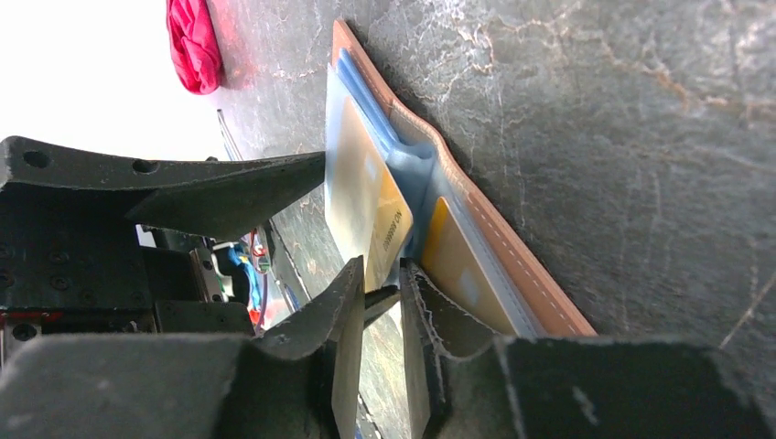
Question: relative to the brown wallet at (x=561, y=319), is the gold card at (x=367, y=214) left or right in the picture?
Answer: Left

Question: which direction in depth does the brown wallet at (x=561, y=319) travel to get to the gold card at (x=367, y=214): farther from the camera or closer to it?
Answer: Farther

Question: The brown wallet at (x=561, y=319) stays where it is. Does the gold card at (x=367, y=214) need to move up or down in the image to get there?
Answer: Down

